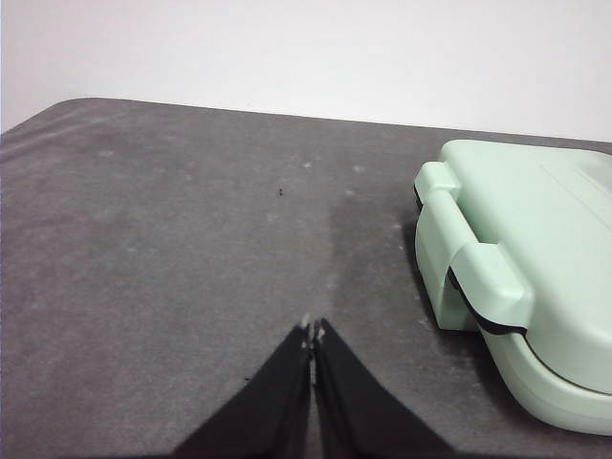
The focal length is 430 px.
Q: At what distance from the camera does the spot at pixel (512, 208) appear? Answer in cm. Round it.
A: Depth: 28 cm.
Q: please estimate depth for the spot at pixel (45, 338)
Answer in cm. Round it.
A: Approximately 27 cm.
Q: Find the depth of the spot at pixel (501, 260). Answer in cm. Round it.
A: Roughly 24 cm from the viewpoint.
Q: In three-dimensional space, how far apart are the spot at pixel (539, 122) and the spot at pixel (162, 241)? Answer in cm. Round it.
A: Around 64 cm.
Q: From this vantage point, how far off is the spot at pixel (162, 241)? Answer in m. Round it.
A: The spot at pixel (162, 241) sits about 0.37 m away.
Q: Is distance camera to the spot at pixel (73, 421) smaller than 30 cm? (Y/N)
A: Y
